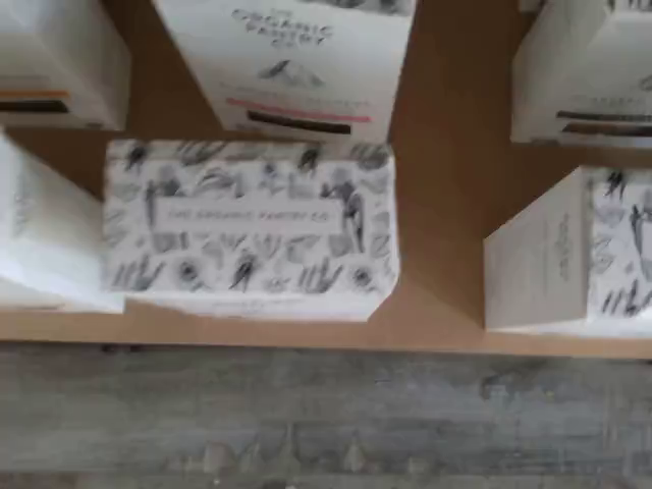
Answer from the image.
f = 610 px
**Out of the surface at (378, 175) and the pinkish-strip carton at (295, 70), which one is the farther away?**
The pinkish-strip carton at (295, 70).

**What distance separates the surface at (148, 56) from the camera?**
Roughly 0.463 meters.

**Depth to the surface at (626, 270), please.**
Roughly 0.245 meters.

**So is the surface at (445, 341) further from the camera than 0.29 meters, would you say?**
Yep.

